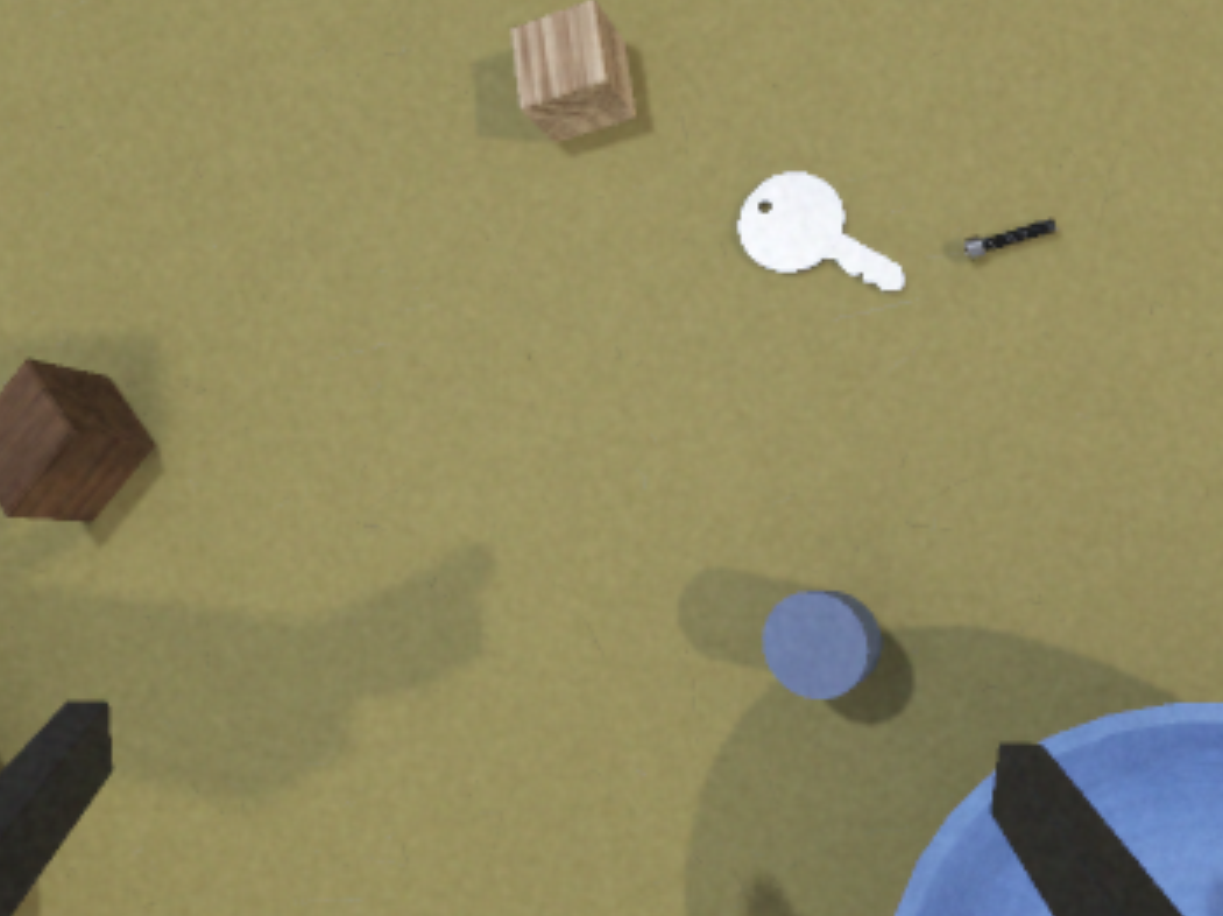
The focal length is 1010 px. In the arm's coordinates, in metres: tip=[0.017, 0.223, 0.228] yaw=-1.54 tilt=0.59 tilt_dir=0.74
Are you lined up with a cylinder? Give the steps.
Cylinder: at (822, 641)
Spot straight below the gripper: (794, 663)
Error right in the image ≈ 0.011 m
Error up in the image ≈ 0.007 m
Image right, in the arm's axes = (cos(yaw), sin(yaw)) = (cos(-1.54), sin(-1.54)) = (0.031, -1.000)
Image up, in the arm's axes = (-sin(yaw), cos(yaw)) = (1.000, 0.031)
Move = error right × image right + error up × image up = 0.011 × (0.031, -1.000) + 0.007 × (1.000, 0.031) = (0.007, -0.011) m
Goal = tip + move = (0.017, 0.223) + (0.007, -0.011) = (0.024, 0.212) m
Distance to move = √(0.007² + (-0.011)²) = 0.013 m
Lined up (within 0.02 m)? 0.013 < 0.02, so yes
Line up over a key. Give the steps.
Key: at (808, 232)
Spot straight below the gripper: (794, 663)
Error right in the image ≈ 0.006 m
Error up in the image ≈ 0.111 m
Image right, in the arm's axes = (cos(yaw), sin(yaw)) = (cos(-1.54), sin(-1.54)) = (0.031, -1.000)
Image up, in the arm's axes = (-sin(yaw), cos(yaw)) = (1.000, 0.031)
Move = error right × image right + error up × image up = 0.006 × (0.031, -1.000) + 0.111 × (1.000, 0.031) = (0.111, -0.003) m
Goal = tip + move = (0.017, 0.223) + (0.111, -0.003) = (0.128, 0.220) m
Distance to move = √(0.111² + (-0.003)²) = 0.111 m
Lined up before moving (within 0.02 m)? 0.111 ≥ 0.02, so no
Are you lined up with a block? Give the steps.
Block: at (571, 71)
Spot straight below the gripper: (794, 663)
Error right in the image ≈ -0.054 m
Error up in the image ≈ 0.157 m
Image right, in the arm's axes = (cos(yaw), sin(yaw)) = (cos(-1.54), sin(-1.54)) = (0.031, -1.000)
Image up, in the arm's axes = (-sin(yaw), cos(yaw)) = (1.000, 0.031)
Move = error right × image right + error up × image up = -0.054 × (0.031, -1.000) + 0.157 × (1.000, 0.031) = (0.155, 0.059) m
Goal = tip + move = (0.017, 0.223) + (0.155, 0.059) = (0.172, 0.282) m
Distance to move = √(0.155² + 0.059²) = 0.166 m
Lined up (within 0.02 m)? 0.166 ≥ 0.02, so no
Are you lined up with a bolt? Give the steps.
Bolt: at (1004, 239)
Spot straight below the gripper: (794, 663)
Error right in the image ≈ 0.054 m
Error up in the image ≈ 0.103 m
Image right, in the arm's axes = (cos(yaw), sin(yaw)) = (cos(-1.54), sin(-1.54)) = (0.031, -1.000)
Image up, in the arm's axes = (-sin(yaw), cos(yaw)) = (1.000, 0.031)
Move = error right × image right + error up × image up = 0.054 × (0.031, -1.000) + 0.103 × (1.000, 0.031) = (0.105, -0.051) m
Goal = tip + move = (0.017, 0.223) + (0.105, -0.051) = (0.122, 0.172) m
Distance to move = √(0.105² + (-0.051)²) = 0.117 m
Lined up (within 0.02 m)? 0.117 ≥ 0.02, so no
